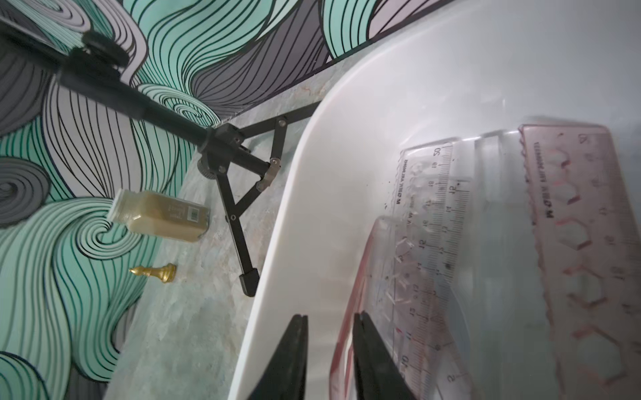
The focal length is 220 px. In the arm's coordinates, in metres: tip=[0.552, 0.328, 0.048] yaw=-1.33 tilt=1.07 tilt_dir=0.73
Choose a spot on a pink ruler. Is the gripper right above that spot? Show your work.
Pink ruler: pixel (588, 245)
Spot straight below the gripper: (377, 321)
Error right in the image: about 0.090 m
Error up in the image: about 0.027 m
Image right, in the arm's axes = (cos(yaw), sin(yaw)) = (cos(-1.33), sin(-1.33)) = (0.238, -0.971)
Image up, in the arm's axes = (-sin(yaw), cos(yaw)) = (0.971, 0.238)
Move = error right * image right + error up * image up = 0.090 * (0.238, -0.971) + 0.027 * (0.971, 0.238) = (0.048, -0.081) m
Target = tip + move = (0.552, 0.328) + (0.048, -0.081) = (0.600, 0.247) m
Length of the move = sqrt(0.048^2 + (-0.081)^2) = 0.094 m
Lined up (within 0.02 m)? 0.094 >= 0.02, so no
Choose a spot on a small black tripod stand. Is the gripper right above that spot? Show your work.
Small black tripod stand: pixel (85, 71)
Spot straight below the gripper: (377, 321)
Error right in the image: about -0.097 m
Error up in the image: about 0.121 m
Image right, in the arm's axes = (cos(yaw), sin(yaw)) = (cos(-1.33), sin(-1.33)) = (0.238, -0.971)
Image up, in the arm's axes = (-sin(yaw), cos(yaw)) = (0.971, 0.238)
Move = error right * image right + error up * image up = -0.097 * (0.238, -0.971) + 0.121 * (0.971, 0.238) = (0.094, 0.123) m
Target = tip + move = (0.552, 0.328) + (0.094, 0.123) = (0.646, 0.451) m
Length of the move = sqrt(0.094^2 + 0.123^2) = 0.155 m
Lined up (within 0.02 m)? 0.155 >= 0.02, so no
